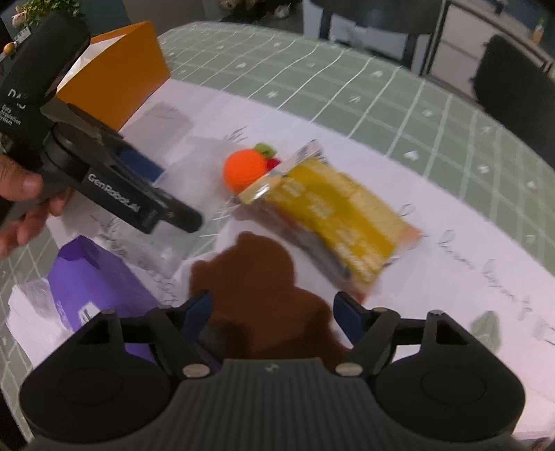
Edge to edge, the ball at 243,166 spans 0.04 meters.
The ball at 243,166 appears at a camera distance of 0.21 meters.
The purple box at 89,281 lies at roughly 0.13 meters from the camera.
